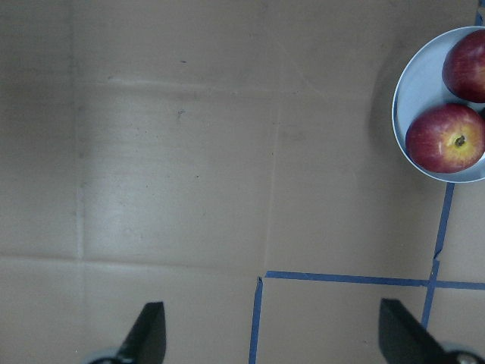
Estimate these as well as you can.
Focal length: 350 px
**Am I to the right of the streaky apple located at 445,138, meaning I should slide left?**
No.

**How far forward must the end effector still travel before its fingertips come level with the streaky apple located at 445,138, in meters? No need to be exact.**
0.23m.

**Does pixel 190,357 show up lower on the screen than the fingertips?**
Yes.

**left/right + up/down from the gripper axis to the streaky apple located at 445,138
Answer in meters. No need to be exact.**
0.20m to the right, then 0.08m up.

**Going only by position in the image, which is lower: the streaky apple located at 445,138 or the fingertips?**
The fingertips.

